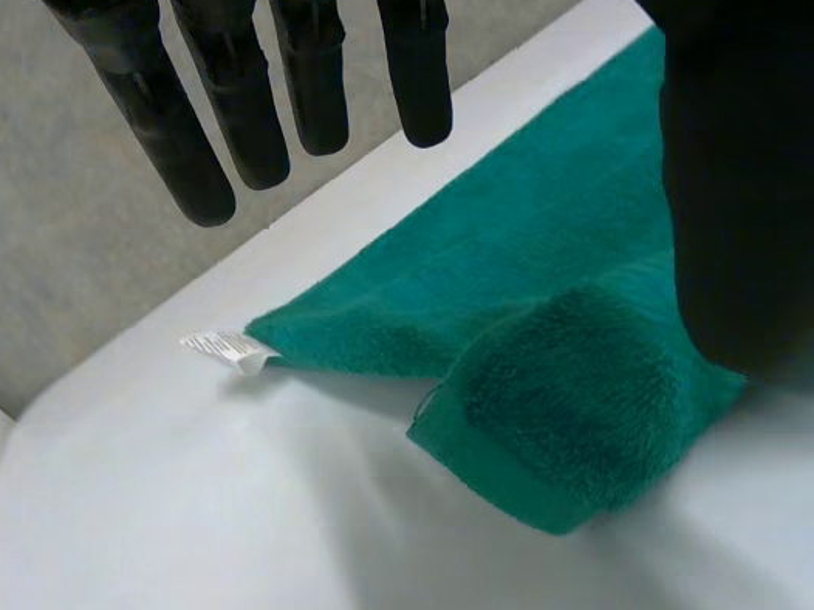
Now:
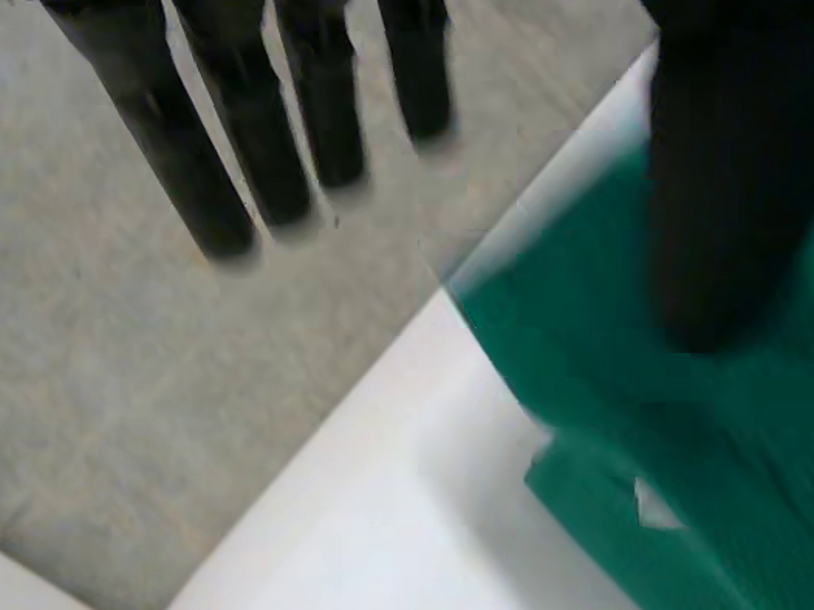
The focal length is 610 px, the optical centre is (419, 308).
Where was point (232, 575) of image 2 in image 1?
[105, 375]
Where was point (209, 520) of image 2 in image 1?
[83, 338]
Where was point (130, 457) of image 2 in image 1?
[25, 276]
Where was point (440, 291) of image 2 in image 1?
[303, 203]
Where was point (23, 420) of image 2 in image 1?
out of view
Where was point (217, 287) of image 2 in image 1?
[125, 156]
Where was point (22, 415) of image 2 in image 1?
out of view
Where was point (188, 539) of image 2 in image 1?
[62, 349]
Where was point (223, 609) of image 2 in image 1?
[98, 394]
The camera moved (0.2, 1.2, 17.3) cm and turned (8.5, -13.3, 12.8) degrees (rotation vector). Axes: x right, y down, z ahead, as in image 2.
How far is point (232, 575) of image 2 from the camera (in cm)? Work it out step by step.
Same point in image 1: (105, 375)
Lens distortion: small
With the camera's turn undone = (105, 375) rotated by (-8.5, 13.3, -12.8) degrees = (290, 509)
Disparity in y = 509 - 575 = -66 px
Pixels from centre = 509 - 308 = 201 px
Depth = (focal length × move down - pixels from centre × move ahead) / disparity = (610 × 1.2 - 201 × 17.3) / (-66) = (732 - 3477.3) / (-66) = -2745.3 / (-66) = 41.6 cm
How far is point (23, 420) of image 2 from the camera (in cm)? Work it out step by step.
Same point in image 1: out of view, so can't triangulate
Depth ≈ 46.0 cm
